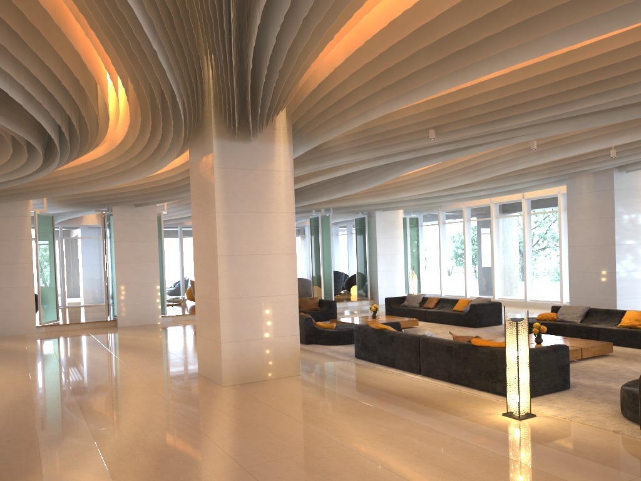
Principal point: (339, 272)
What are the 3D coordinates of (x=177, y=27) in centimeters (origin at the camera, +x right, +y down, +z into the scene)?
(-139, -210, 476)

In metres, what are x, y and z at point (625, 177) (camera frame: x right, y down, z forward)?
(6.52, -2.17, 12.68)

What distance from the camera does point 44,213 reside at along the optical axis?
15.9m

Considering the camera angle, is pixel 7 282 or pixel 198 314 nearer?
pixel 198 314

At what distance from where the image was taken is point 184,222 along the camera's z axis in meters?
24.3

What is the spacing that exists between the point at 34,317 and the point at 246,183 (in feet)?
34.4

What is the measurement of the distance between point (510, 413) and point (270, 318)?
3.76 metres

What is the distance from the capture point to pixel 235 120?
26.3 feet

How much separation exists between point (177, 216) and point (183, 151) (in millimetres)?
11349

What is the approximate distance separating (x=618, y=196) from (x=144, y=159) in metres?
10.2

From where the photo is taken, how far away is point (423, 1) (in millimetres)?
4940

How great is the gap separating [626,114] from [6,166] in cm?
1037

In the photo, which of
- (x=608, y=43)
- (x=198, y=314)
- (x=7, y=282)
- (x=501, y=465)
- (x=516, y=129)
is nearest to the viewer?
(x=501, y=465)

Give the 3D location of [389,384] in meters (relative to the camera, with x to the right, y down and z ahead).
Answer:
(0.69, 1.56, 7.75)

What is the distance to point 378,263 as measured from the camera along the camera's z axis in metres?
20.8

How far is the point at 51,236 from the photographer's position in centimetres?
1630

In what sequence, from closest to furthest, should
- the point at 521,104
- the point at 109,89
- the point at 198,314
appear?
1. the point at 521,104
2. the point at 198,314
3. the point at 109,89

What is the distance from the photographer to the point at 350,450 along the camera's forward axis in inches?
202

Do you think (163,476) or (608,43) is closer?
(163,476)

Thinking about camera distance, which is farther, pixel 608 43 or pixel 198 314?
pixel 198 314

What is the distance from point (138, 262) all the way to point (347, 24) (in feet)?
41.8

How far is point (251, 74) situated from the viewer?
8.14 metres

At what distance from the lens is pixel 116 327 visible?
16.3 metres
